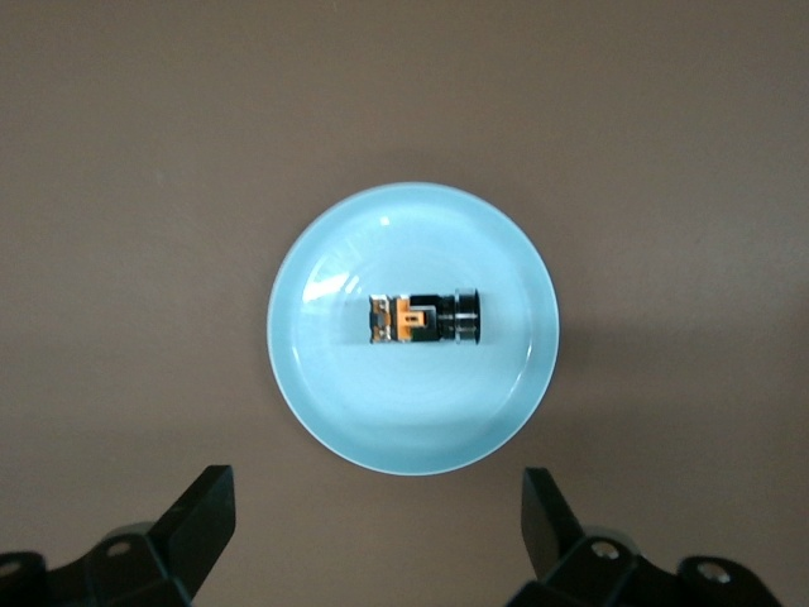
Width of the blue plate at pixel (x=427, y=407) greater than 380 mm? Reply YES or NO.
NO.
